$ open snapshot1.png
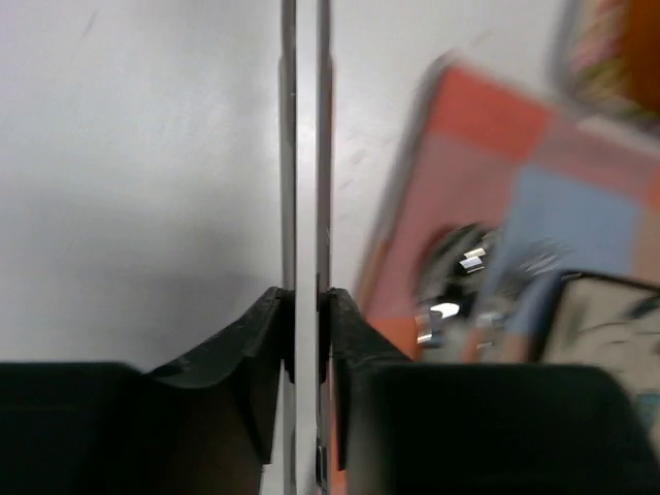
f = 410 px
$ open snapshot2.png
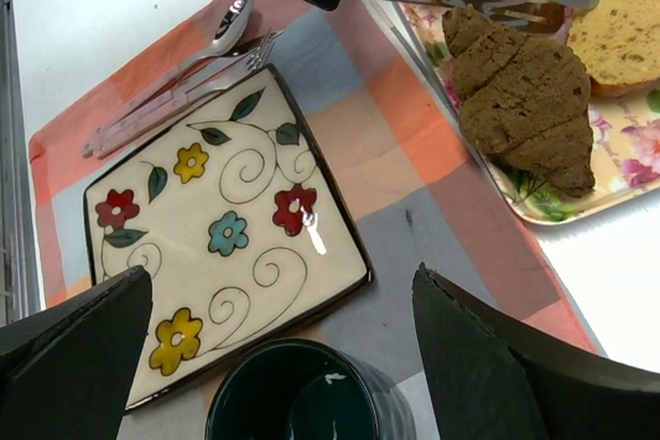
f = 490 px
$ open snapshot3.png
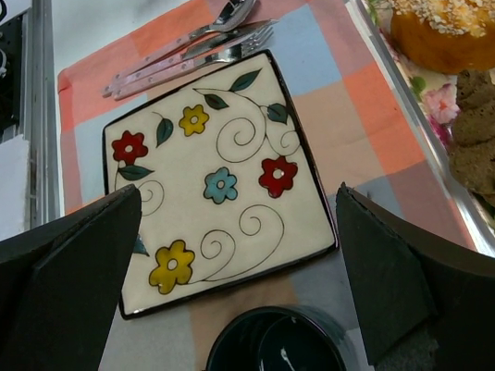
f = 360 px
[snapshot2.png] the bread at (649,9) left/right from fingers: right: 0.20m
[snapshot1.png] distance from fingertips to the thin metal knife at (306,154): 0.10m
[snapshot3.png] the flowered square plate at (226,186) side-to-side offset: left: 0.02m
